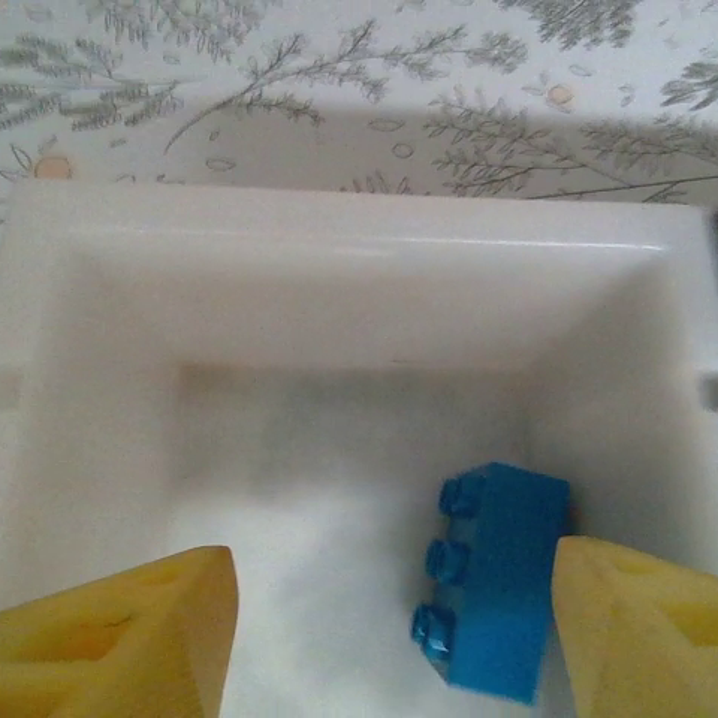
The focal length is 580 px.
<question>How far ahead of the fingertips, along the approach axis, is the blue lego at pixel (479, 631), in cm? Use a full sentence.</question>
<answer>Measured along the approach axis, the fingertips are short of the blue lego at pixel (479, 631) by 1.5 cm.</answer>
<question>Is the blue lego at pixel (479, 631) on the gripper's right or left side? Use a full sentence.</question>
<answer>The lateral correction needed for the blue lego at pixel (479, 631) is to the right.</answer>
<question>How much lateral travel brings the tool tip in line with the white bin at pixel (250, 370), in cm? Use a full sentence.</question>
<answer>The off-center distance of the white bin at pixel (250, 370) from the gripper centerline is 4.0 cm left.</answer>
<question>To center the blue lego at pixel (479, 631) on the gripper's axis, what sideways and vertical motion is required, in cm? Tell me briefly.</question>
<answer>Go 1.8 cm right and 3.2 cm down.</answer>
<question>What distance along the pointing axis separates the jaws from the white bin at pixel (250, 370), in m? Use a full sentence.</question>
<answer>The forward offset of the white bin at pixel (250, 370) from the gripper's fingertips along the gripper's axis is 0.078 m.</answer>
